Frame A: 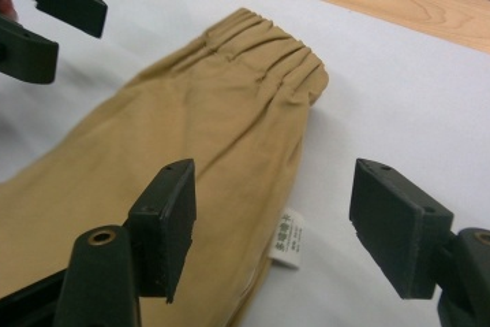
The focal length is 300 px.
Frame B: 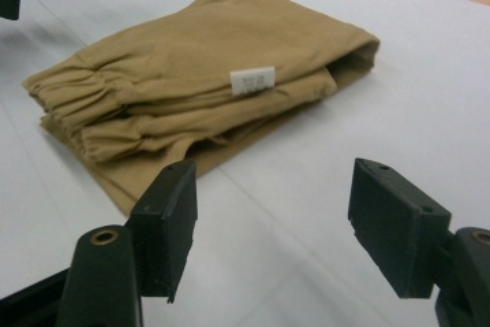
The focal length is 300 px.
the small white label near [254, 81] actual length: 2.8 cm
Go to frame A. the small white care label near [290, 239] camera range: 14.6 cm
